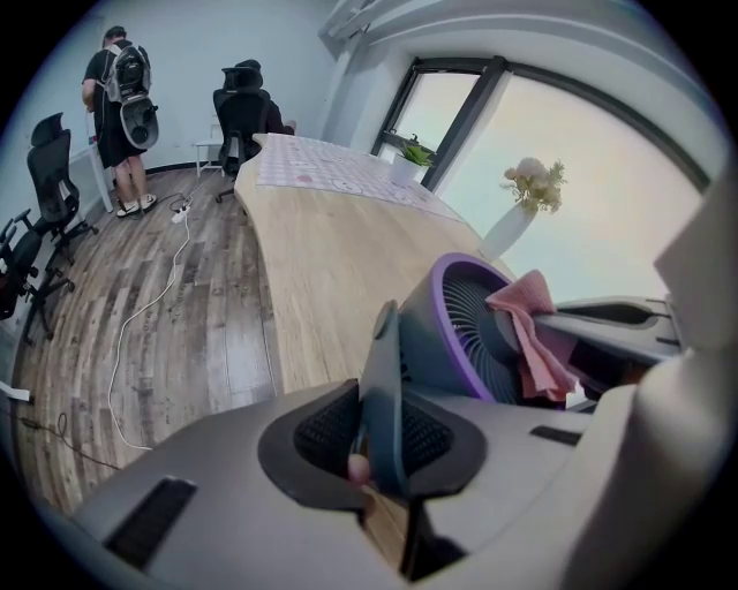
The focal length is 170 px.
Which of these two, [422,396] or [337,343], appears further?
[337,343]

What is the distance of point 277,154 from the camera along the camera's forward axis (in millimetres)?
408

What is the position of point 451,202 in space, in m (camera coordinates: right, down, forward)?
(0.594, -0.671, 1.095)

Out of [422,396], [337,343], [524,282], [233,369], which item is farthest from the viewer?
[233,369]

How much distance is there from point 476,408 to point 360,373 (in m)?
0.095

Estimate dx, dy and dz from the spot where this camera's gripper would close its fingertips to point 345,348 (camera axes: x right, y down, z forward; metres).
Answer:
(-0.028, -0.008, 0.037)

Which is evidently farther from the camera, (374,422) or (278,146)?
(278,146)

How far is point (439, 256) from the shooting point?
12.77 inches

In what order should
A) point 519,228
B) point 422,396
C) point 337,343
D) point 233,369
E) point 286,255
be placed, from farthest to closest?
point 233,369 → point 519,228 → point 286,255 → point 337,343 → point 422,396

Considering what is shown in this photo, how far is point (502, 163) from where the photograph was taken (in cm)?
72.2

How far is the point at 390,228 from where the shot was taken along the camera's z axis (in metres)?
0.316

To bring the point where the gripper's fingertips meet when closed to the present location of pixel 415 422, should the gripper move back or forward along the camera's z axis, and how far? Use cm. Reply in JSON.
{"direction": "back", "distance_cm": 3.8}

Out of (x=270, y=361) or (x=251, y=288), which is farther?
(x=251, y=288)

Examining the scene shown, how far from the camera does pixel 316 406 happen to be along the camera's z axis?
7.2cm

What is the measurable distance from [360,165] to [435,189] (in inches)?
31.90

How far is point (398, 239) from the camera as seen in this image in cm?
30.2

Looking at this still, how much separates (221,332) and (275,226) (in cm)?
85.9

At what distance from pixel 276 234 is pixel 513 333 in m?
0.264

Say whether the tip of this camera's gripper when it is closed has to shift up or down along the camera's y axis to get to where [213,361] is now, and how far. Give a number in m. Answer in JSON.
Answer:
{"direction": "down", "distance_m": 0.257}

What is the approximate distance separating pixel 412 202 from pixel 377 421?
21.95 inches

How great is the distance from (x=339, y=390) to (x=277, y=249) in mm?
169

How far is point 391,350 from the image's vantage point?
10.0 centimetres

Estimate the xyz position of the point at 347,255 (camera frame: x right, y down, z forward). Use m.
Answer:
(-0.027, -0.053, 0.223)

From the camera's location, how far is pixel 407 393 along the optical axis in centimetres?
8.6

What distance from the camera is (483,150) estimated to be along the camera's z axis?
0.790m

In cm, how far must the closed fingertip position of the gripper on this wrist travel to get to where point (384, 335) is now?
2.8

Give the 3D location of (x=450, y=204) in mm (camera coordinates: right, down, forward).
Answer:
(588, -657, 1105)
